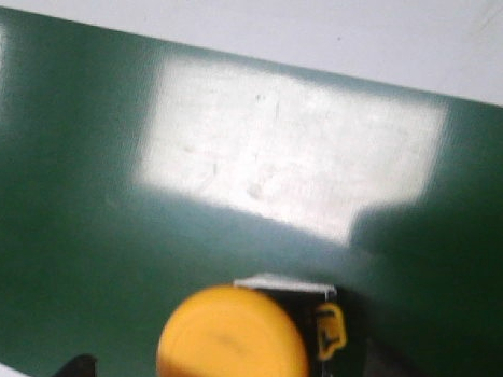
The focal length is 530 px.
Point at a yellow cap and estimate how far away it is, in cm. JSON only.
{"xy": [233, 363], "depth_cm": 13.2}
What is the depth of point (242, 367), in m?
0.131
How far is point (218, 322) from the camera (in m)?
0.134
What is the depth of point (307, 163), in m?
0.192
